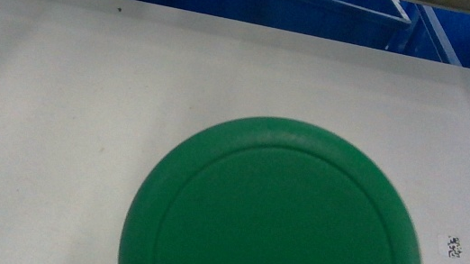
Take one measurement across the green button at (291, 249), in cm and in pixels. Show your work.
True size ≈ 5.8 cm
Opposite edges: (119, 249), (419, 249)
Apparent size = 419 − 119 = 300 px
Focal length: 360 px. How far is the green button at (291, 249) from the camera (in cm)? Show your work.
Depth = focal length × true size / apparent size = 360 × 5.8 / 300 = 7.0 cm
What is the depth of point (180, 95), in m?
0.35
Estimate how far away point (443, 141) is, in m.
0.35
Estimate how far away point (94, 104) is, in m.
0.33
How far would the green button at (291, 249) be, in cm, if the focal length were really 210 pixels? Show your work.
Depth = focal length × true size / apparent size = 210 × 5.8 / 300 = 4.1 cm
